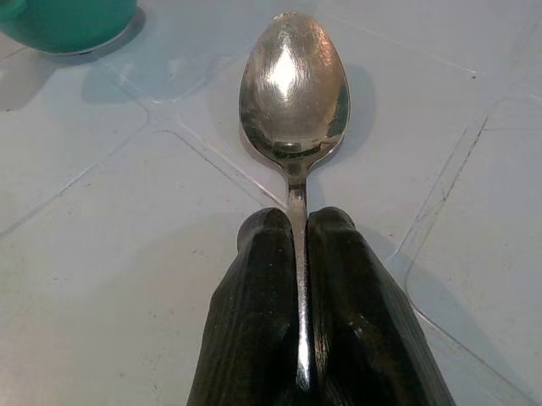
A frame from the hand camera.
**Judging by depth only, is pixel (226, 79) nearer to the viewer than pixel (422, 310)? (Y/N)**
N

**Judging by depth only, is pixel (501, 126) nearer to the viewer than pixel (123, 73)? (Y/N)**
Y

**Judging by depth only, is pixel (171, 162) nearer to the viewer than pixel (22, 95)? (Y/N)**
Y

